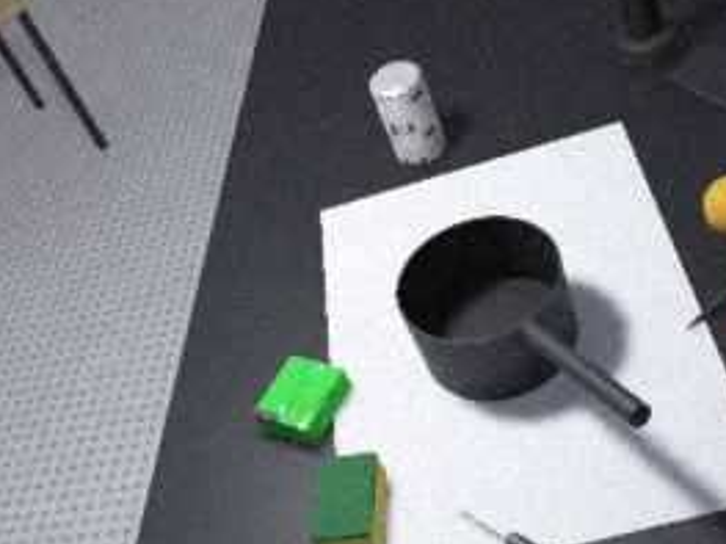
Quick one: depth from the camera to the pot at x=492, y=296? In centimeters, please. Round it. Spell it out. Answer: One hundred twenty centimetres.
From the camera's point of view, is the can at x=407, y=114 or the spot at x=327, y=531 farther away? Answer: The can at x=407, y=114.
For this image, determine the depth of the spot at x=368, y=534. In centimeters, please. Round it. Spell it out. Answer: One hundred one centimetres.
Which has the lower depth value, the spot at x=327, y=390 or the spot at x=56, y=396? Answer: The spot at x=327, y=390.
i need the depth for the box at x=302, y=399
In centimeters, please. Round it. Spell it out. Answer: One hundred fifteen centimetres.
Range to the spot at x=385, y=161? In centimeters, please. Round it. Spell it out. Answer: One hundred forty-three centimetres.
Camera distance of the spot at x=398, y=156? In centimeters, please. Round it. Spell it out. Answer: One hundred forty centimetres.
